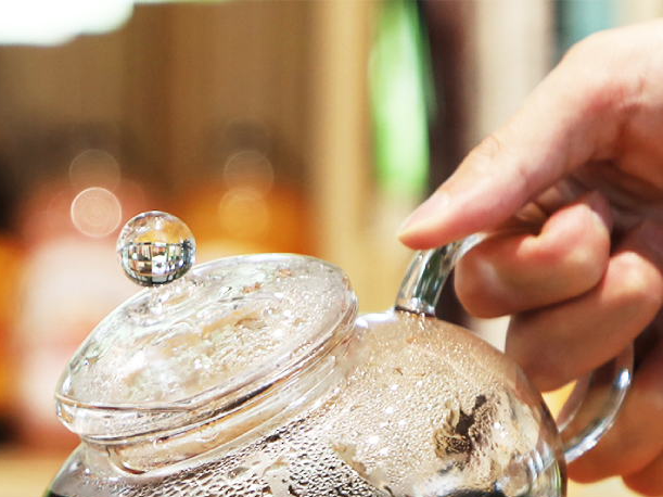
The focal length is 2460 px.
Ranking the teapot lid and the point at (394, 119) by depth, the farther comes out as the point at (394, 119).
The camera is separated from the point at (164, 317) by 23.1 inches.
The photo places the point at (657, 134) at a depth of 25.2 inches.
In camera coordinates, the point at (593, 420) has a depth of 25.3 inches.
